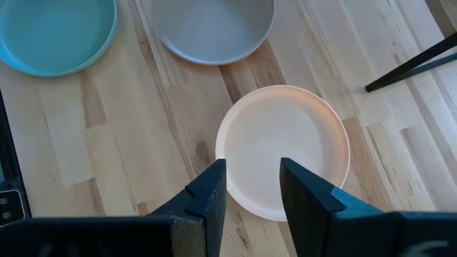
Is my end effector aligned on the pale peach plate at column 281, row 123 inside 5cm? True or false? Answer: false
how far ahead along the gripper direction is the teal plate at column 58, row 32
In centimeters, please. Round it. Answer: 29cm
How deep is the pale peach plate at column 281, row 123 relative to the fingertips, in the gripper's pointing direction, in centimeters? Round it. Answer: 23cm
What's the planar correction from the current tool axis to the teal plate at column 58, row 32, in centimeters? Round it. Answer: 28cm left / 7cm up
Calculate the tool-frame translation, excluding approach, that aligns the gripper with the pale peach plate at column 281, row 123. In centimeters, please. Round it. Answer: 6cm right / 6cm down
